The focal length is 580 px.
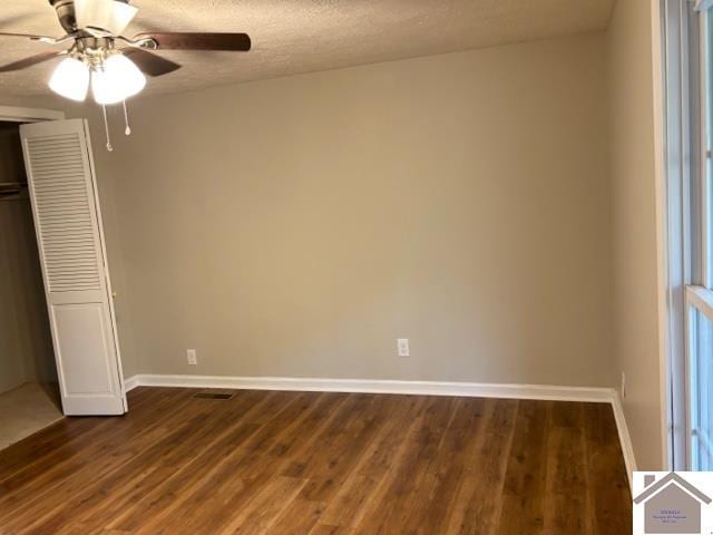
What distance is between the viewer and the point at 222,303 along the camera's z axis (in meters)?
4.52

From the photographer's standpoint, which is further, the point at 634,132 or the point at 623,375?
the point at 623,375

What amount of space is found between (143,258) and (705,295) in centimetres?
407

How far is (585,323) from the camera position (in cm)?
374

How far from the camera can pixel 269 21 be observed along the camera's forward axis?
2.74 m

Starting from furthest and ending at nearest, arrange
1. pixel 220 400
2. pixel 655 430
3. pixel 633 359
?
pixel 220 400
pixel 633 359
pixel 655 430

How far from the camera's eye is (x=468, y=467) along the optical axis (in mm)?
3041

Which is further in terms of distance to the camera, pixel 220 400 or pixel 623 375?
pixel 220 400

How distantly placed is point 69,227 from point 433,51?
2744mm

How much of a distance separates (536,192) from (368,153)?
114cm

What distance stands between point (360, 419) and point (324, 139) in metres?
1.92

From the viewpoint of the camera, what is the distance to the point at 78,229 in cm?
405

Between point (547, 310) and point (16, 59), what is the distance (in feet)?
11.3

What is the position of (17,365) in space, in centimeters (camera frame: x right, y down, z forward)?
(-301, 86, 516)

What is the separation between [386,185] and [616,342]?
1757 mm

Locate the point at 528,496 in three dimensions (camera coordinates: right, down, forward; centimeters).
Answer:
(81, 107, 272)

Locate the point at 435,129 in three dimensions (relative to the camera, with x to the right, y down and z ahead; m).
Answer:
(0.52, -0.91, 3.84)

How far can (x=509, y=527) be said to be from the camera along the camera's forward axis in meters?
2.50

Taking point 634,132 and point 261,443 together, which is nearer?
point 634,132

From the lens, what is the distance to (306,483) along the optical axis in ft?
9.86

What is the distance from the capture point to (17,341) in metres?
5.18

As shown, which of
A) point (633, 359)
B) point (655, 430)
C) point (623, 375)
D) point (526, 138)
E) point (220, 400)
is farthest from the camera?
point (220, 400)

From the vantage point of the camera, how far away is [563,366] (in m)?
3.82
